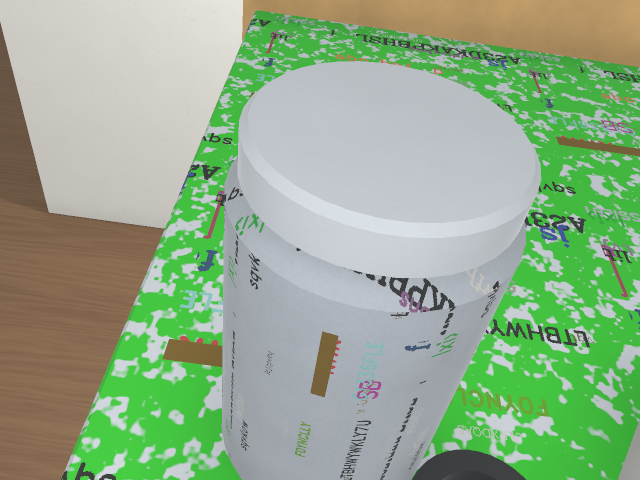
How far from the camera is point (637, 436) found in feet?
0.750

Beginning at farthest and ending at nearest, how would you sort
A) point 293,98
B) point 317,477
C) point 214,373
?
point 214,373
point 317,477
point 293,98

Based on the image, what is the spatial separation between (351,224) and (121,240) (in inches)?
59.10

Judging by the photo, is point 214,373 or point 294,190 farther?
point 214,373

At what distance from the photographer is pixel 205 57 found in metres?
1.226

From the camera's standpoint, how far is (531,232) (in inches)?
12.73

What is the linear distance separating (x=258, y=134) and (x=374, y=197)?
0.030 metres

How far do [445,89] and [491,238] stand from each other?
5.1cm

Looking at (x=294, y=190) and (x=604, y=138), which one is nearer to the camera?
(x=294, y=190)

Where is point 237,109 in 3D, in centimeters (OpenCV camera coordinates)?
(-5.4, -8.5, 38.1)

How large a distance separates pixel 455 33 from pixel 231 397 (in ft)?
1.387

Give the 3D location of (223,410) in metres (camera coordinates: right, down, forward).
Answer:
(-0.032, 0.057, 0.196)

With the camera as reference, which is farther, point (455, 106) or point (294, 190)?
point (455, 106)

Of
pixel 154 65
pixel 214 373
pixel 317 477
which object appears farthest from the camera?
pixel 154 65

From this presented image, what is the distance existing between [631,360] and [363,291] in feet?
0.659

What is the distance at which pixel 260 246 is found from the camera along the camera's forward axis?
0.126 meters

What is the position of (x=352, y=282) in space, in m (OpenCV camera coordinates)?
(0.007, 0.009, 0.119)

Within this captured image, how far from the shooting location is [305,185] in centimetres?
11.4

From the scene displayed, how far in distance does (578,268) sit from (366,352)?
217mm

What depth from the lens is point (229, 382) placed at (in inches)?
6.84

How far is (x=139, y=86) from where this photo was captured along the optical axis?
4.209 ft

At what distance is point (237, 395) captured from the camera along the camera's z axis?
170 millimetres

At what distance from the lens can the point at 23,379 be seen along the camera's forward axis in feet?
3.917
